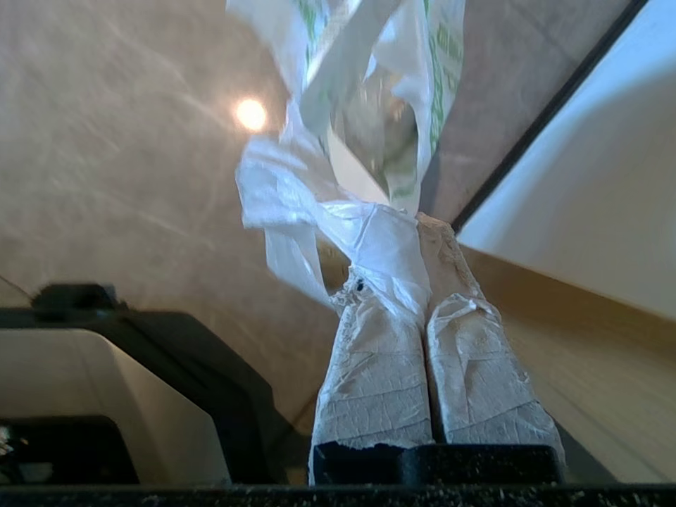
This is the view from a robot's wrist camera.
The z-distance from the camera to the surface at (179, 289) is 0.710 meters.
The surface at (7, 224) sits 0.685 meters from the camera.
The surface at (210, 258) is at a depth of 0.708 meters.
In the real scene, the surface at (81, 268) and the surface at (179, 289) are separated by 0.143 meters, point to point.
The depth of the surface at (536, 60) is 0.709 meters.
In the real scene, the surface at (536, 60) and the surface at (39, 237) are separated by 0.801 meters, point to point.
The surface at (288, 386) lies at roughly 0.736 meters from the camera.
